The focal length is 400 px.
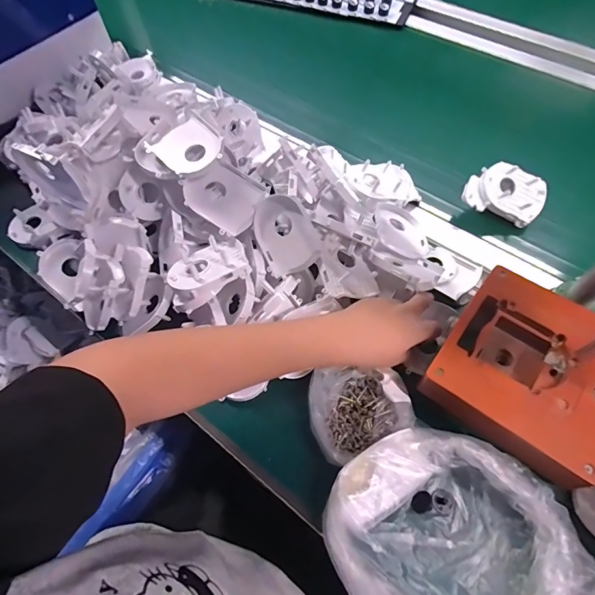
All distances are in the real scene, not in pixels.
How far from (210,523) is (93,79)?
603mm

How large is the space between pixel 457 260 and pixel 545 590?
32.4cm

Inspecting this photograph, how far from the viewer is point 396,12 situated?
75.0cm

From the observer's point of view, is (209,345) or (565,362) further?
(565,362)

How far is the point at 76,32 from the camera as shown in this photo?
60.2 cm

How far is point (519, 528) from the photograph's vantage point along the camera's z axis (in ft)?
1.12

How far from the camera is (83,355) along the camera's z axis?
0.30 m

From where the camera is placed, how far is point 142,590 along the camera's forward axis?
9.38 inches

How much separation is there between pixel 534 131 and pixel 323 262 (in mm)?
1127

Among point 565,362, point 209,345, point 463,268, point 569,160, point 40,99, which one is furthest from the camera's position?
point 569,160

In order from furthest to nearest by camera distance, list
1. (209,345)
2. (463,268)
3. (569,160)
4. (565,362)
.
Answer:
(569,160), (463,268), (565,362), (209,345)

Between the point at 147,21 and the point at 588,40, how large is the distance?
122.9 cm

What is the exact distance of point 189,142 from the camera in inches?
17.16

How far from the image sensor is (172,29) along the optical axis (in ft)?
4.04

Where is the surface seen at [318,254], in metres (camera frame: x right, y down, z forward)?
(0.022, -0.045, 0.412)

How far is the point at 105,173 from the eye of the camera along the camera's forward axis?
18.14 inches

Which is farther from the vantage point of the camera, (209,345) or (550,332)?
(550,332)

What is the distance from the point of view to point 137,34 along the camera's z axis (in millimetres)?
1242

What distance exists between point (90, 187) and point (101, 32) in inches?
13.84

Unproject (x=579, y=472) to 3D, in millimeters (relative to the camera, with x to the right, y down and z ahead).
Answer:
(222, 138, 311)

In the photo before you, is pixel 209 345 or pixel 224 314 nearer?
pixel 209 345

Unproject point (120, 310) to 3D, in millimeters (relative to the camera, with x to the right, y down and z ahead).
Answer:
(-206, 15, 460)

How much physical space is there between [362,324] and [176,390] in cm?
17.0
